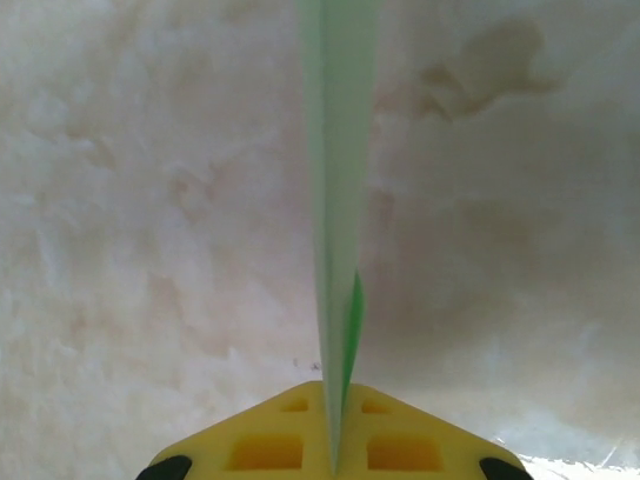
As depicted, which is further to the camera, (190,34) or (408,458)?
(190,34)

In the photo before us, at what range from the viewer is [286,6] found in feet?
0.637

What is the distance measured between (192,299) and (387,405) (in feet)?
0.536

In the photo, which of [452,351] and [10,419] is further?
[10,419]

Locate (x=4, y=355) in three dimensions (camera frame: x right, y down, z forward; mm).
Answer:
(-218, 80, 322)

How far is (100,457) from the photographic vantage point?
0.877ft

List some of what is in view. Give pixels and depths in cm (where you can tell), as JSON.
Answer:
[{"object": "beige marbled table", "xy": [106, 188], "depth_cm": 25.9}, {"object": "thin pale mint-green paper sheet", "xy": [338, 130]}]

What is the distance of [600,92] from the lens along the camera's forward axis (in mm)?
136

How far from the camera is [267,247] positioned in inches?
7.95

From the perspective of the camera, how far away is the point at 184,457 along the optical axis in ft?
0.210

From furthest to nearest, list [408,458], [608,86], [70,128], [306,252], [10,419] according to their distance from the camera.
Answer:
[10,419]
[70,128]
[306,252]
[608,86]
[408,458]

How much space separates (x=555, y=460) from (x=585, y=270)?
62 mm

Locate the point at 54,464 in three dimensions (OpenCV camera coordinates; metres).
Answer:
(-0.167, 0.141, 0.292)

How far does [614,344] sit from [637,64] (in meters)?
0.083

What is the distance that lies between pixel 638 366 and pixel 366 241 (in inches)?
3.76

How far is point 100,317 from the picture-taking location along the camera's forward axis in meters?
0.265

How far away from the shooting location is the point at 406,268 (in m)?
0.169

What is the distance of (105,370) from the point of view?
26.3 centimetres
